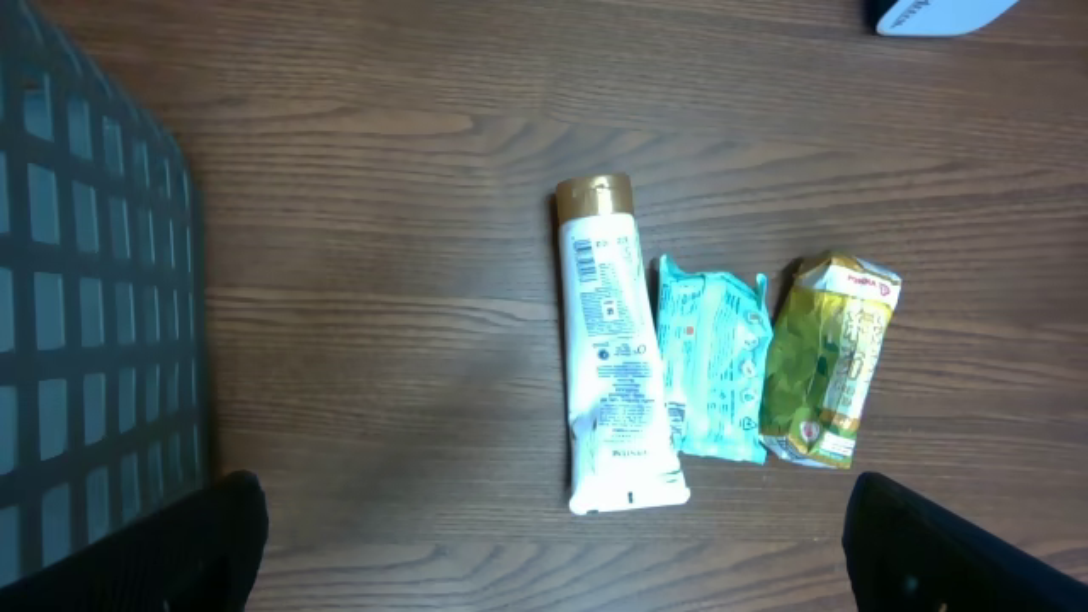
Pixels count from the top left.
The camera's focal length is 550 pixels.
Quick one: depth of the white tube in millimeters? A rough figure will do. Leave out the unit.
340

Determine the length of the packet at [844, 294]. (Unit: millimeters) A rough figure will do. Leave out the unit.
133

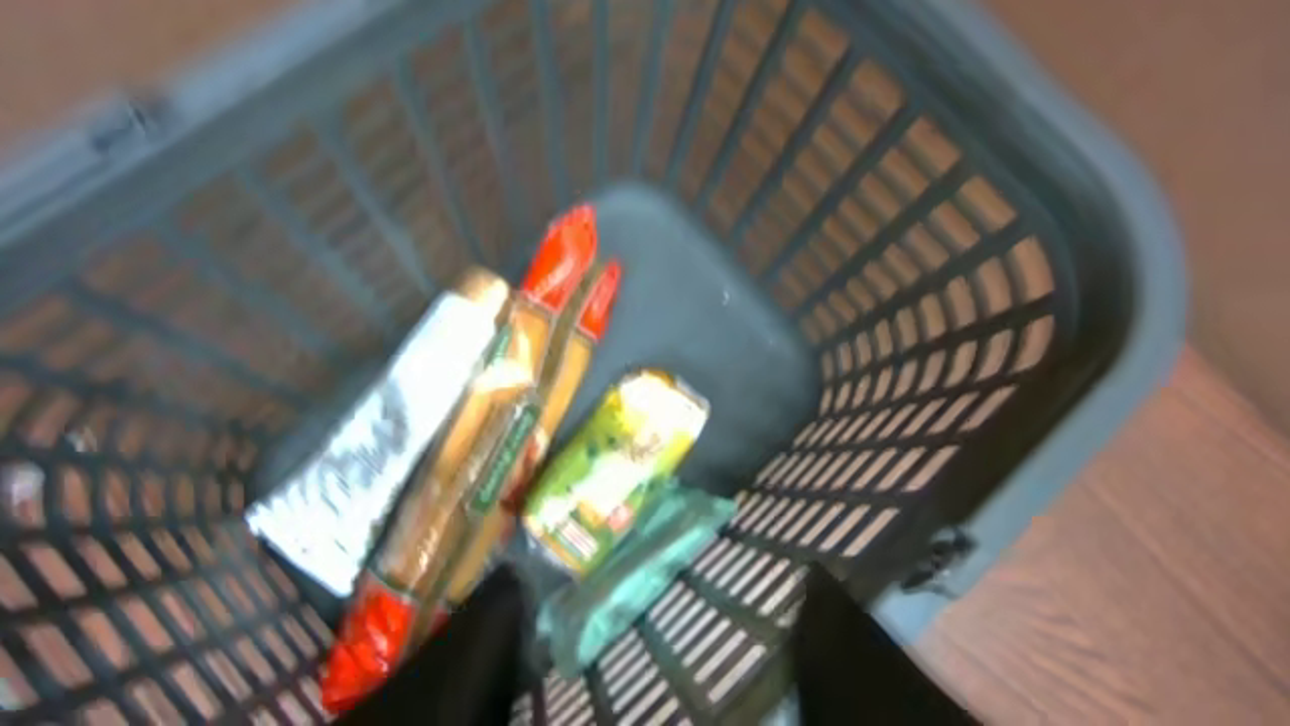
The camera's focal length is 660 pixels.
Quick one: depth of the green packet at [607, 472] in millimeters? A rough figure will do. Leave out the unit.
407

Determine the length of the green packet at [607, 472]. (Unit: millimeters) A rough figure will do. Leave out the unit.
136

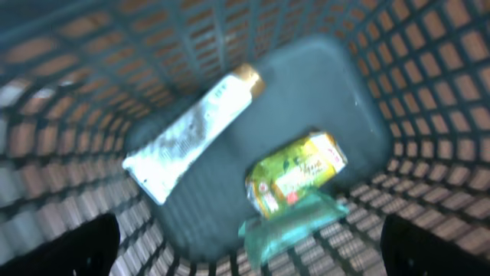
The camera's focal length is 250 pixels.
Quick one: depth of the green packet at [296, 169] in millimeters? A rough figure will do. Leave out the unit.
334

